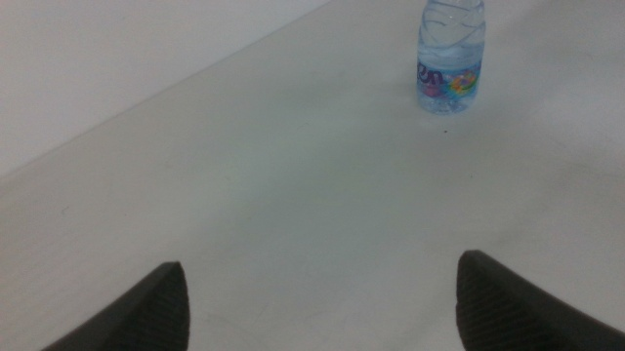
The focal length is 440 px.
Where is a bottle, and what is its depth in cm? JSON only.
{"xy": [452, 30], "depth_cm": 40.8}
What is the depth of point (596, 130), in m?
0.433
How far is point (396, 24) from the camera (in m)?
0.656
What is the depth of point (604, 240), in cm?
34.7
